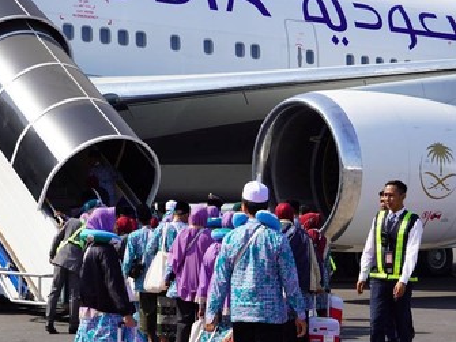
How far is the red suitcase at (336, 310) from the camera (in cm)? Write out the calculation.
Opposite edges: (339, 296), (339, 323)
Actual size ~ 23.9 cm
Apparent size = 323 - 296 = 27 px
Focal length ~ 1140 px
Distance = focal length * actual size / apparent size = 1140 * 23.9 / 27 = 1009.1 cm
